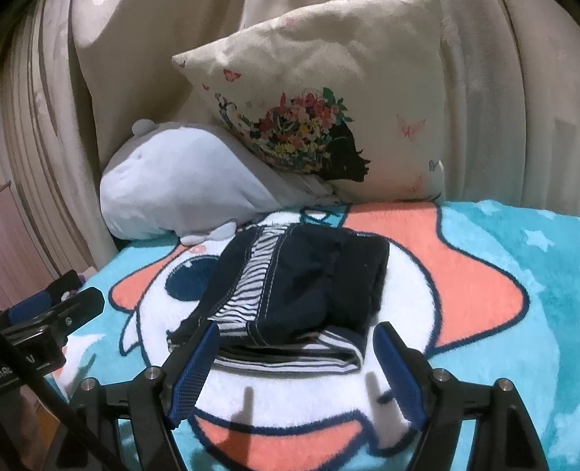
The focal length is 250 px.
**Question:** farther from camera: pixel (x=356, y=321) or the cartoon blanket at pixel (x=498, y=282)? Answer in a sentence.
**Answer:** The cartoon blanket at pixel (x=498, y=282) is further.

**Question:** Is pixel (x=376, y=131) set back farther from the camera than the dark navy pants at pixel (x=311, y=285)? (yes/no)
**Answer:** Yes

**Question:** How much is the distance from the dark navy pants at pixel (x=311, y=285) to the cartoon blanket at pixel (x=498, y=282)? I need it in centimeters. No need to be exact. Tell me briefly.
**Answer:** Just about 20 cm.

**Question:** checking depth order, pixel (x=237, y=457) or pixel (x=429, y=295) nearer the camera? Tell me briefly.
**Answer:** Pixel (x=237, y=457), by the look of it.

